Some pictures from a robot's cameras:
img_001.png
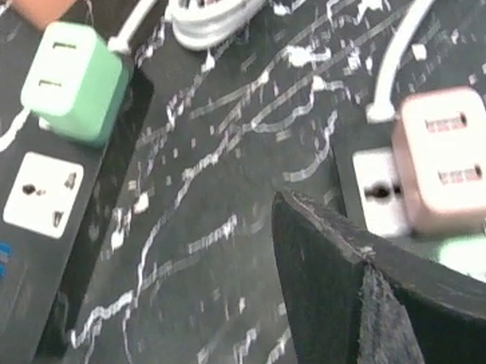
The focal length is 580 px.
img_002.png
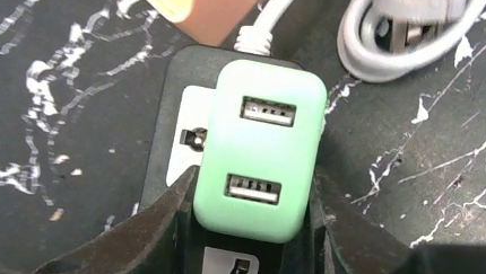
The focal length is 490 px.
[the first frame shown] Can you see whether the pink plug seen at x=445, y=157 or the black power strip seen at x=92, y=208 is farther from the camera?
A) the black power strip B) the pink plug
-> A
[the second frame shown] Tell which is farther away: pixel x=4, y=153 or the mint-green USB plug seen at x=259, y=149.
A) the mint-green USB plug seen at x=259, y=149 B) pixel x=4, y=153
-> B
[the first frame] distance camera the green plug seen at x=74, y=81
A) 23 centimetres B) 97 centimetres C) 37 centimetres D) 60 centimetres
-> A
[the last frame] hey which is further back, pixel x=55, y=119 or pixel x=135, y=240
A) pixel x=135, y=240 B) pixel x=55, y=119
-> B
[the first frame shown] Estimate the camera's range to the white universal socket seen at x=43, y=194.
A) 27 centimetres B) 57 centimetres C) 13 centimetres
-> A
